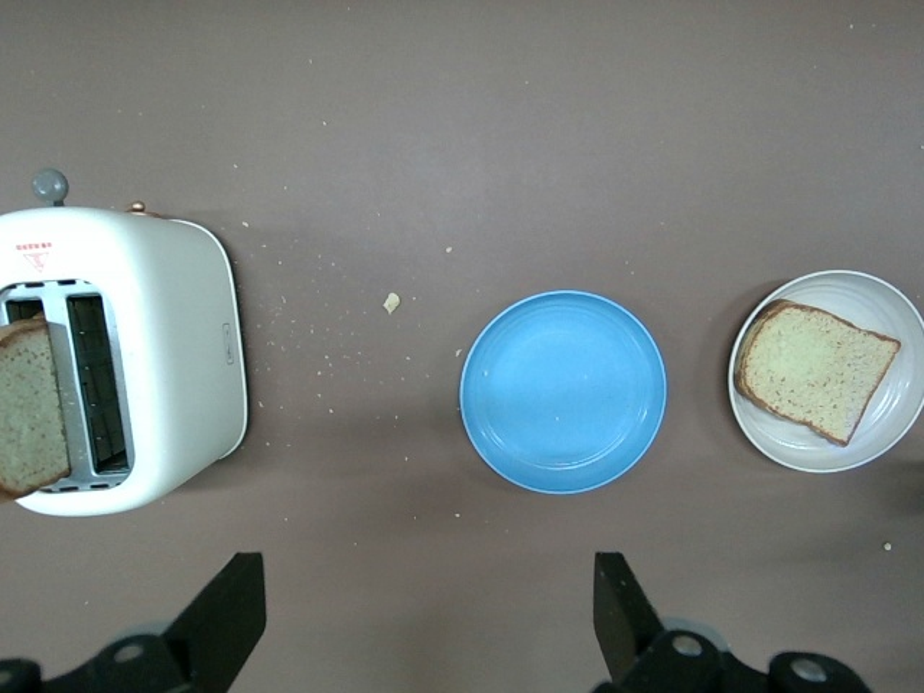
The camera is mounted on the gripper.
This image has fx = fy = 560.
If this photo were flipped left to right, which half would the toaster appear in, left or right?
right
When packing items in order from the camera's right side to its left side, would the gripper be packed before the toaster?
yes
